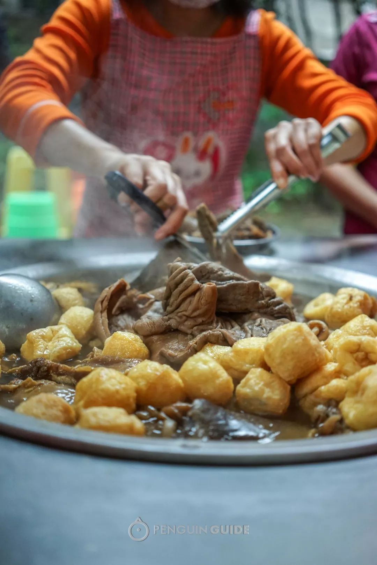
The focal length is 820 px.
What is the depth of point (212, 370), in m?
0.740
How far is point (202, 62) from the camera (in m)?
1.314
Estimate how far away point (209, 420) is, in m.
0.712
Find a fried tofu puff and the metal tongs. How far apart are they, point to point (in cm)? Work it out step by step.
Fried tofu puff: at (110, 421), depth ≈ 68.7 cm
Metal tongs: at (273, 188), depth ≈ 108.0 cm
Difference in the image plane ≈ 29.7 cm
Depth difference = 108.0 − 68.7 = 39.3 cm
Straight-line distance = √(difference in the image plane² + depth difference²) = √(29.7² + 39.3²) = 49.3 cm
